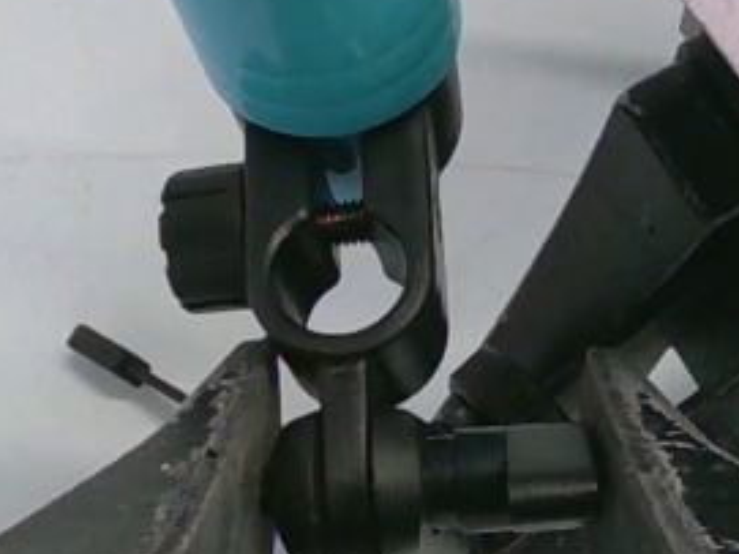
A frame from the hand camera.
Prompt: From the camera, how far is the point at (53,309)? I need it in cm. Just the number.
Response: 34.0

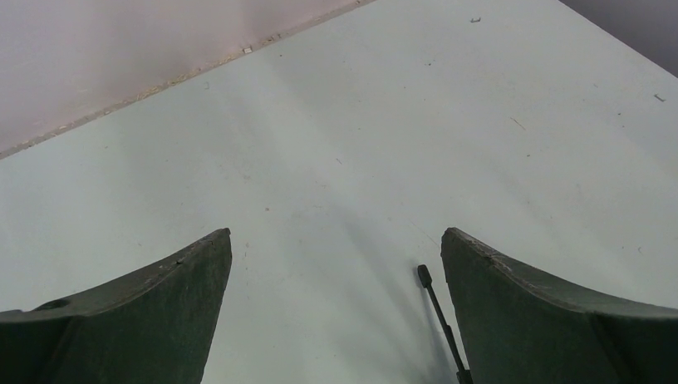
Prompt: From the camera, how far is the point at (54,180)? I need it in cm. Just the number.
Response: 43.5

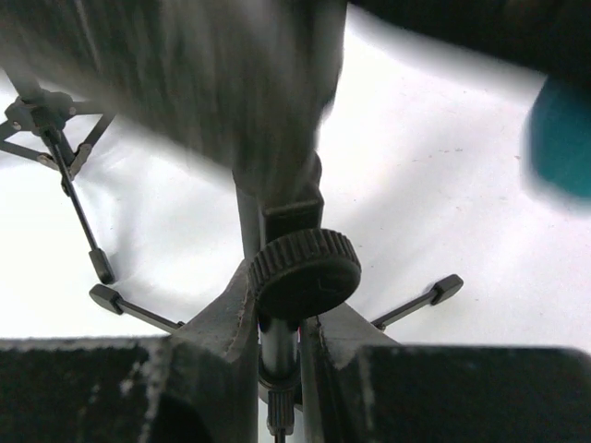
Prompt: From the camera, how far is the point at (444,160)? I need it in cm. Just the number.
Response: 30.9

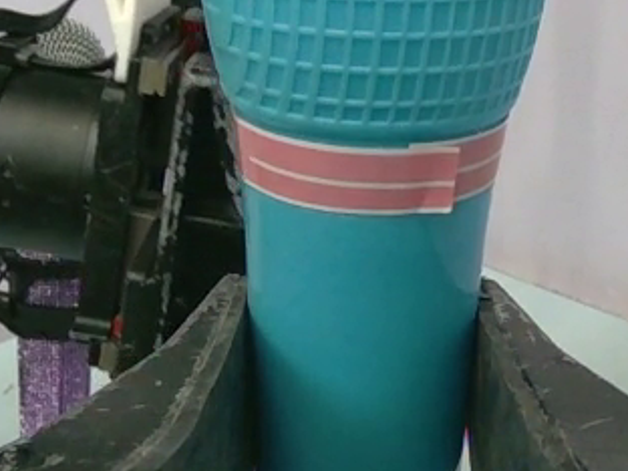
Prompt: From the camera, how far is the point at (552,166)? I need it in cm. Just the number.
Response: 77.4

